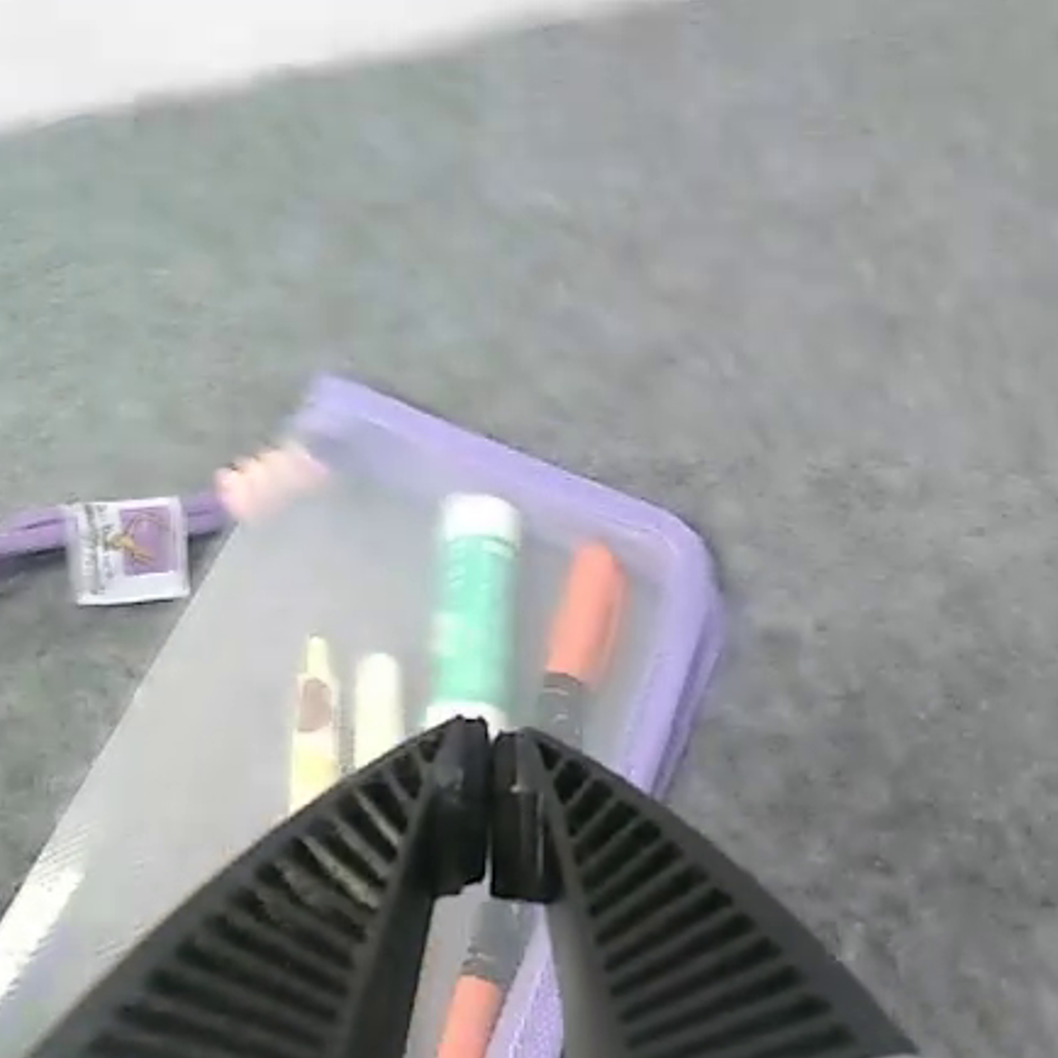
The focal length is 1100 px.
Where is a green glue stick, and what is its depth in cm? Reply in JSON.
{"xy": [479, 527], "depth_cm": 30.3}
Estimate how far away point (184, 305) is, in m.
0.387
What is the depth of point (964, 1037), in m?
0.222
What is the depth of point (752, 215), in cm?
36.1
